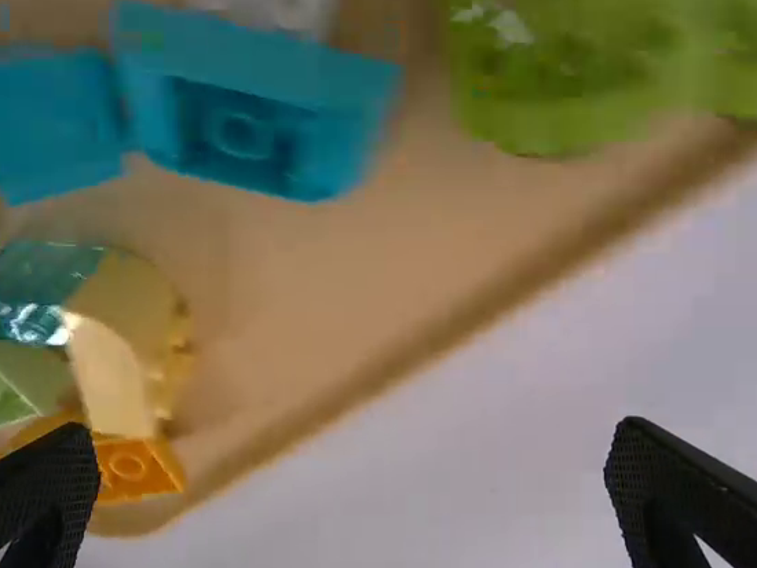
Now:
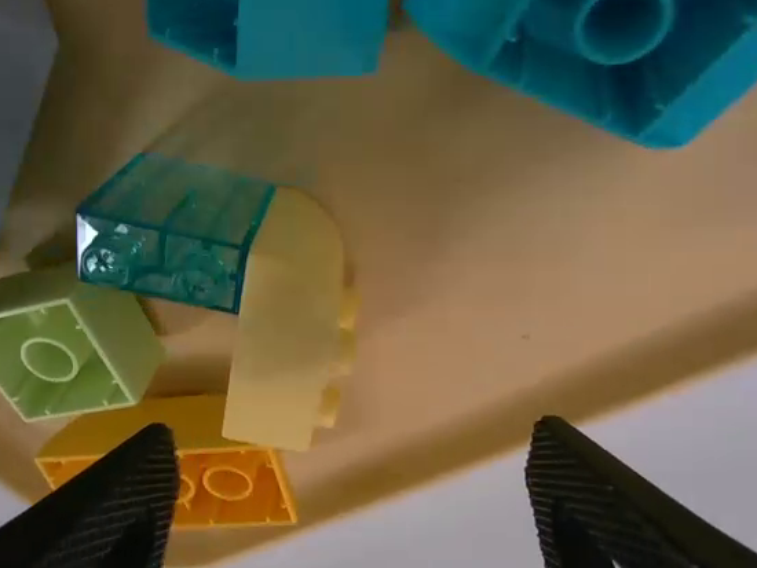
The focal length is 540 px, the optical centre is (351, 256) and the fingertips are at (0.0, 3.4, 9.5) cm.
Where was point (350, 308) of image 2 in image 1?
[175, 331]
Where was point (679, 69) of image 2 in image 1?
[295, 159]
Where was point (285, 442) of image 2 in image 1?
[137, 431]
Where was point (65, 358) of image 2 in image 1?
out of view
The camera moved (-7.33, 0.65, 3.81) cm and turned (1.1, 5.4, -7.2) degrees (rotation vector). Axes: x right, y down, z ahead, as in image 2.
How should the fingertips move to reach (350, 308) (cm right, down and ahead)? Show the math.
Match in image 1: (175, 331)
Lens distortion: small
With the camera's turn undone = (175, 331) rotated by (-1.1, -5.4, 7.2) degrees = (107, 318)
Shift in x = 107 - 350 = -243 px
Pixels from centre = 107 - 351 = -244 px
Depth = (focal length * move right - pixels from centre * move ahead) / shift = (540 * (-7.33) - (-244) * 3.81) / (-243) = (-3958.2 - (-929.64)) / (-243) = -3028.56 / (-243) = 12.5 cm
Right of the camera = (x - centre x) * depth / focal length = (350 - 351) * 12.5 / 540 = 0.0 cm
Down from the camera = (y - centre y) * depth / focal length = (308 - 256) * 12.5 / 540 = 1.2 cm
From the fingertips = (right, down, depth) - fingertips = (0.0, 1.2, 12.5) - (0.0, 3.4, 9.5) = (0.0, -2.2, 3.0) cm
Between the fingers? no
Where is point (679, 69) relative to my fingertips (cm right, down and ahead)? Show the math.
Match in image 1: (295, 159)
Lens distortion: small
With the camera's turn undone = (295, 159) rotated by (-1.1, -5.4, 7.2) degrees = (255, 159)
Shift in x = 255 - 679 = -424 px
Pixels from centre = 255 - 351 = -96 px
Depth = (focal length * move right - pixels from centre * move ahead) / shift = (540 * (-7.33) - (-96) * 3.81) / (-424) = (-3958.2 - (-365.76)) / (-424) = -3592.44 / (-424) = 8.5 cm
Right of the camera = (x - centre x) * depth / focal length = (679 - 351) * 8.5 / 540 = 5.2 cm
Down from the camera = (y - centre y) * depth / focal length = (69 - 256) * 8.5 / 540 = -2.9 cm
From the fingertips = (right, down, depth) - fingertips = (5.2, -2.9, 8.5) - (0.0, 3.4, 9.5) = (5.2, -6.3, -1.0) cm
Between the fingers? no
